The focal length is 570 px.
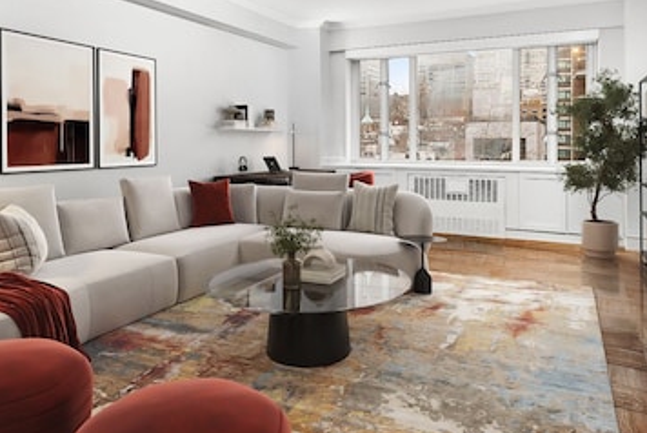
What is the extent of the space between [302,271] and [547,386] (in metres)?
1.39

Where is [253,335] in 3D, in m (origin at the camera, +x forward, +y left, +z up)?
(3.52, 0.44, -0.71)

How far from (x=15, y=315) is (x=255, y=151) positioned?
4.36m

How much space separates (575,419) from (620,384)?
53 cm

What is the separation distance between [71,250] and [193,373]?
157 centimetres

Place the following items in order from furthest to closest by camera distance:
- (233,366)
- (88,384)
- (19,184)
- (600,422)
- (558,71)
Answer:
(558,71), (19,184), (233,366), (600,422), (88,384)

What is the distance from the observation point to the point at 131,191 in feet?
14.9

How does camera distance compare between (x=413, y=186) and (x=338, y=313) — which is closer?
(x=338, y=313)

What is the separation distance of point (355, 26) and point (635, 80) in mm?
3434

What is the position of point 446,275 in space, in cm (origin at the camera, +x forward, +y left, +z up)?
(514, -106, -49)

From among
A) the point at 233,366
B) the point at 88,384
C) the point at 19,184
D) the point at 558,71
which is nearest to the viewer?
the point at 88,384

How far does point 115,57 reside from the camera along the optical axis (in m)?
4.71

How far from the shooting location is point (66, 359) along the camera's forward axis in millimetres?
2085

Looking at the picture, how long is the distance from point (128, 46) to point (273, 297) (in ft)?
10.00

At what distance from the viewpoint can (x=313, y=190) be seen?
544 centimetres

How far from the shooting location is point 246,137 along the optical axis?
6.67 m

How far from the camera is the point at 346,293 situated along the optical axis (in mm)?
3124

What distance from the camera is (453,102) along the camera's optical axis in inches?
292

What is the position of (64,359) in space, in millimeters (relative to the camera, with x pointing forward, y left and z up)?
(2081, 949, -513)

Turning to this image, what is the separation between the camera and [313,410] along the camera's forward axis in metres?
2.63

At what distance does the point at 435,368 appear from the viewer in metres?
3.10

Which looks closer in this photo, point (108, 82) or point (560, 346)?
point (560, 346)

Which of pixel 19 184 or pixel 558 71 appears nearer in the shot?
pixel 19 184
